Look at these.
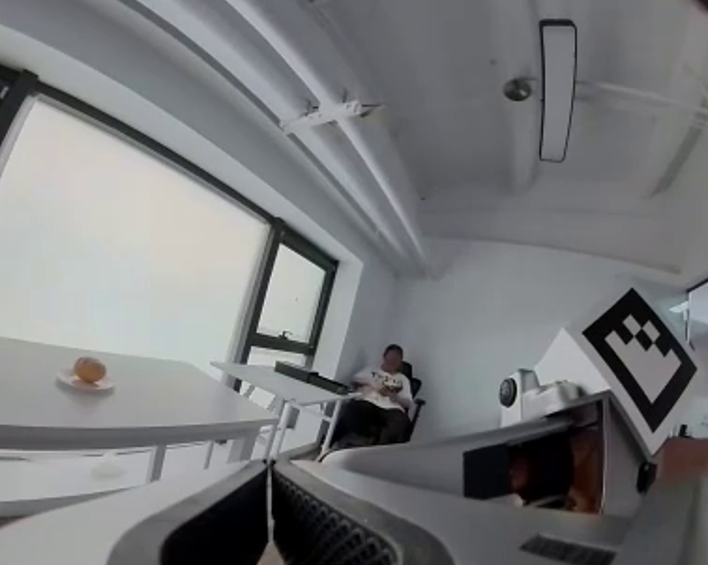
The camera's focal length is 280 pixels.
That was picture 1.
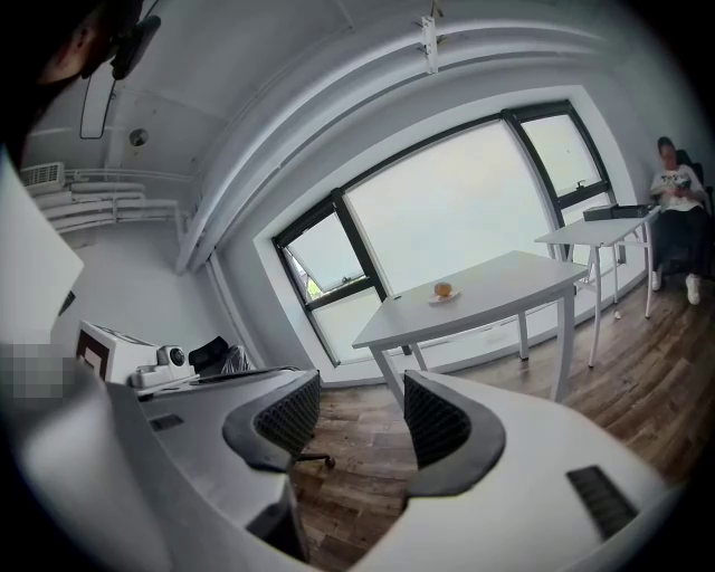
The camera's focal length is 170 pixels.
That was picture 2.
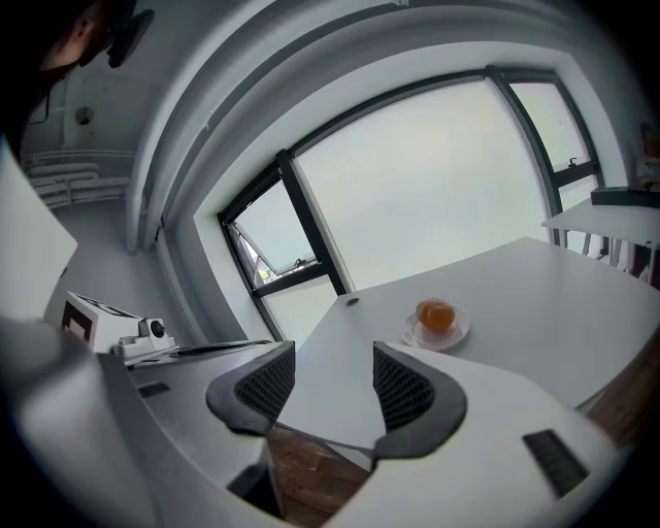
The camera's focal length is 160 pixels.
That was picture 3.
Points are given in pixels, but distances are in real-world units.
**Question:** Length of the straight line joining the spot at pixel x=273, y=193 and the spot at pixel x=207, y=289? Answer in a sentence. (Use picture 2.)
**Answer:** The distance of the spot at pixel x=273, y=193 from the spot at pixel x=207, y=289 is about 1.50 m.

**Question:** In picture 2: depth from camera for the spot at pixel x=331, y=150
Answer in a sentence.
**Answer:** Looking through the camera, the spot at pixel x=331, y=150 is about 1.06 m away.

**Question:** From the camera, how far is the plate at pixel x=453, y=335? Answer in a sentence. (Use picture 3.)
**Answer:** Seen from the camera, the plate at pixel x=453, y=335 lies at a depth of 0.24 m.

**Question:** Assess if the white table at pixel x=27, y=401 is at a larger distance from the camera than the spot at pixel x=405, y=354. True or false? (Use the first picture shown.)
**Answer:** False

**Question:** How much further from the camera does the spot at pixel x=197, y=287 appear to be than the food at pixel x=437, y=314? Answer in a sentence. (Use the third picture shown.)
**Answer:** The front-to-back separation from the food at pixel x=437, y=314 back to the spot at pixel x=197, y=287 is 1.10 m.

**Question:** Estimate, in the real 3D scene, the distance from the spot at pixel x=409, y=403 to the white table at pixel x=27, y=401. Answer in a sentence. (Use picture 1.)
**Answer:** The 3D distance between the spot at pixel x=409, y=403 and the white table at pixel x=27, y=401 comes to 2.59 m.

